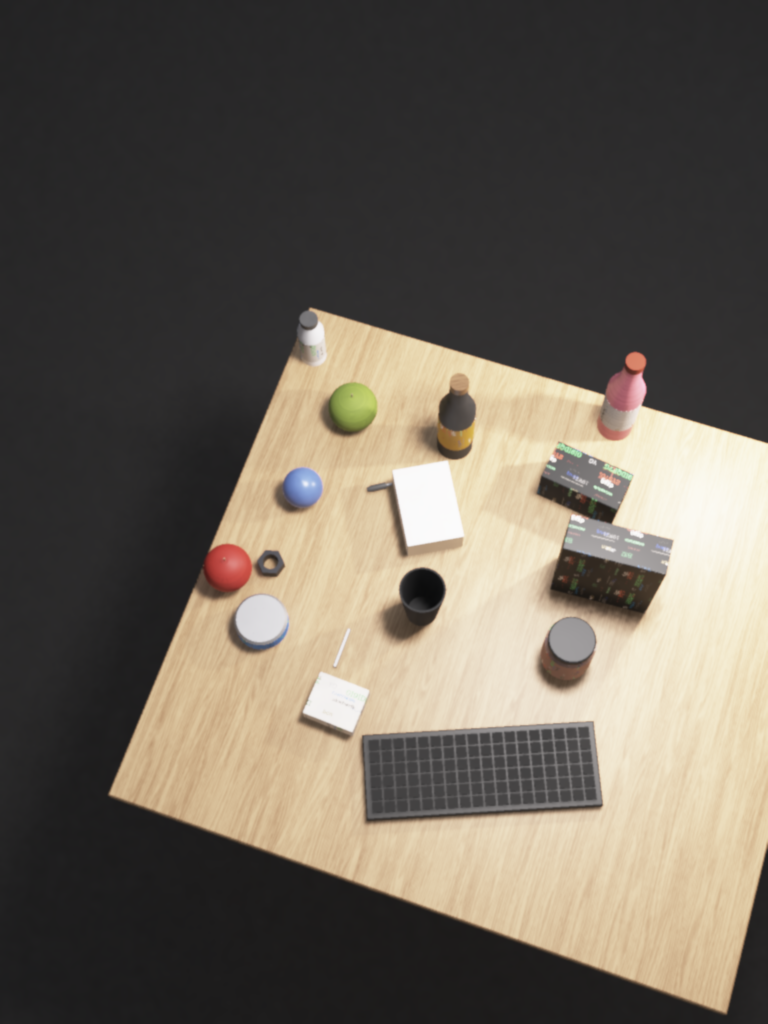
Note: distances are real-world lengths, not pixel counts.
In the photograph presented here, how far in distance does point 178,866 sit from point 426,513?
3.604 feet

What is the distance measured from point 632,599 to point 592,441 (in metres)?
0.302

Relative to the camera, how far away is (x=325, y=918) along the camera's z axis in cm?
281.4

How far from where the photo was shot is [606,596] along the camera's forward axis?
216.7cm

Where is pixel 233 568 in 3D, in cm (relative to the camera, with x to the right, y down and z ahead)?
(-23.7, 8.9, 216.0)

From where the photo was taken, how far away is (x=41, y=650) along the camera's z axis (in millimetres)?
3029

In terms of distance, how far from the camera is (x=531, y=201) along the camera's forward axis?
3428 mm

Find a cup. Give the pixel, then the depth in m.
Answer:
(422,595), 2.201 m

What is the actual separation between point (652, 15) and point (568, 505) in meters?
1.941

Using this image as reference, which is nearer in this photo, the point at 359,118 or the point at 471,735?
the point at 471,735

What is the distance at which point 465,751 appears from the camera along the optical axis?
2.101 m

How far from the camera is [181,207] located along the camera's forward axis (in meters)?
3.438

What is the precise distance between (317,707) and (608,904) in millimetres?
523

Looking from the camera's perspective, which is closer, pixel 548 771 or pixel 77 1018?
pixel 548 771

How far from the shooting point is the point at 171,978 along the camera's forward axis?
2777 mm

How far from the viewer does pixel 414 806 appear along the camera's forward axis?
2072 millimetres

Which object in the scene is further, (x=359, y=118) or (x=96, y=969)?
(x=359, y=118)

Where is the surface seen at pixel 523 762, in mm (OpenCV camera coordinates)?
(213, 382, 2094)
